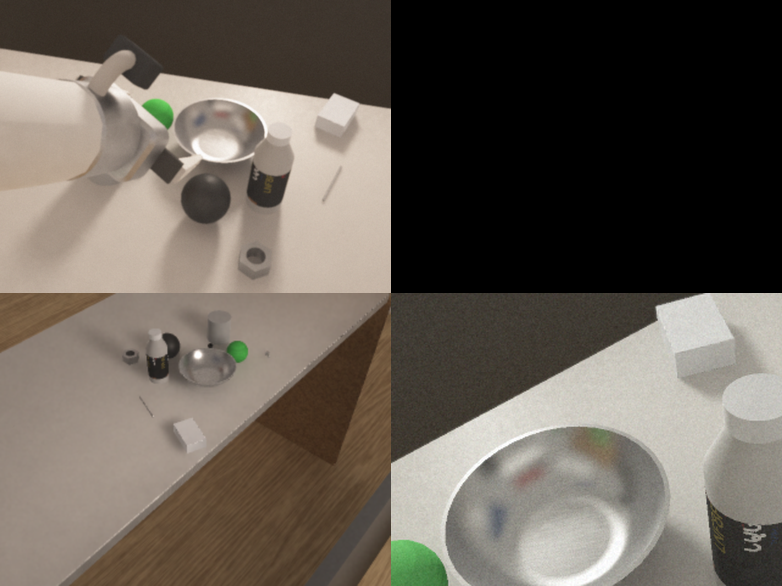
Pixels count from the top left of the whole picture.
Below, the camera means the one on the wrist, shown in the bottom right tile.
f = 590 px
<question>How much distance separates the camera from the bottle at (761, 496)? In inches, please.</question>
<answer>Maybe 10.2in.</answer>
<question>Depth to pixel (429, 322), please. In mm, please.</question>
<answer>Maybe 809mm.</answer>
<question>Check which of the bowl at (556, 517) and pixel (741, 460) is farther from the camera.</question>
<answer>Looks like the bowl at (556, 517).</answer>
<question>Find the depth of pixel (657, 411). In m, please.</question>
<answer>Depth: 0.461m.</answer>
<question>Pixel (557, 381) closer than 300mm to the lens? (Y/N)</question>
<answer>N.</answer>
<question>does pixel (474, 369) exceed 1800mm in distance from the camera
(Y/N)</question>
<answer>N.</answer>
